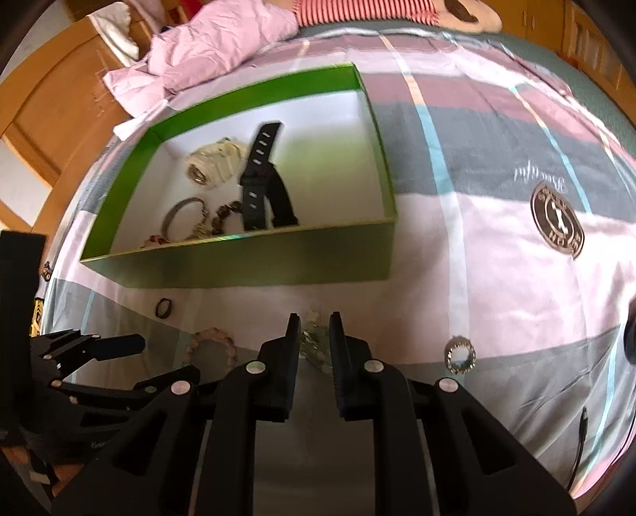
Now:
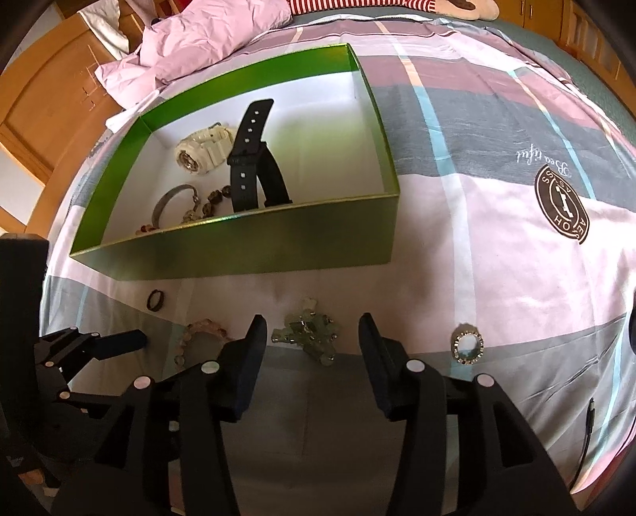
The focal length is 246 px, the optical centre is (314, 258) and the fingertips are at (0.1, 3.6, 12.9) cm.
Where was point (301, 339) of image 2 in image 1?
[305, 348]
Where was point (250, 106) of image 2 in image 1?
[259, 128]
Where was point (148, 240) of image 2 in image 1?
[160, 252]
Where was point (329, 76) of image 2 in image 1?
[334, 94]
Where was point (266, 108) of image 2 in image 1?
[275, 130]
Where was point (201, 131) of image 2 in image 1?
[210, 146]
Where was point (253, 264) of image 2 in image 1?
[260, 278]
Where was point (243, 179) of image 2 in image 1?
[253, 198]
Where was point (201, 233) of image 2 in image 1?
[213, 249]
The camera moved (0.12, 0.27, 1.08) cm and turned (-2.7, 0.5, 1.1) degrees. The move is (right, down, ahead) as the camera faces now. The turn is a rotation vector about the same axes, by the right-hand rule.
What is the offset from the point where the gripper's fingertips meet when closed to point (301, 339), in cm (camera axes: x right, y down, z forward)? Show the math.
In image 1: (305, 348)
Lens distortion: small
Without the rotation = (305, 348) rotated by (2.7, -0.5, -1.1) degrees = (305, 335)
Shift in x = 305 - 301 = 4 px, too small to triangulate
Depth by eye ≈ 14.9 cm
Right of the camera ≈ -0.8 cm
Down from the camera ≈ 5.1 cm
Offset = (right, down, depth) - fingertips = (-0.8, 5.1, 14.9) - (0.1, 3.6, 12.9) = (-0.9, 1.5, 2.0) cm
Would closing now pinch that exact spot? no
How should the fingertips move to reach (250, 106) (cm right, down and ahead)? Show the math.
In image 1: (259, 128)
Lens distortion: too large to triangulate
Depth by eye ≈ 12.7 cm
Right of the camera ≈ -4.0 cm
Down from the camera ≈ -9.4 cm
Offset = (right, down, depth) - fingertips = (-4.0, -9.4, 12.7) - (0.1, 3.6, 12.9) = (-4.1, -13.0, -0.2) cm
Would closing now pinch that exact spot? no
